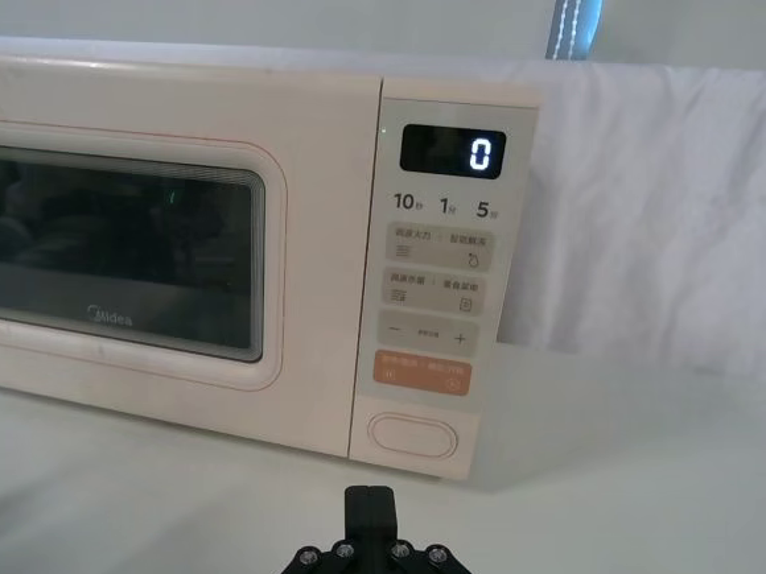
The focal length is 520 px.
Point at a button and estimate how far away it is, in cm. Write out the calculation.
Position in the image: (415, 330)
Endpoints: (379, 325), (475, 340)
Span in pixels = sqrt((475 - 379)^2 + (340 - 325)^2) = 97 px
True span: about 5.7 cm
Distance from the camera = focal length * true span / span in pixels = 520 * 5.7 / 97 = 30.6 cm
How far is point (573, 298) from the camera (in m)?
0.630
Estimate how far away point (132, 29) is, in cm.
72.2
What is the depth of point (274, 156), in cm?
29.0
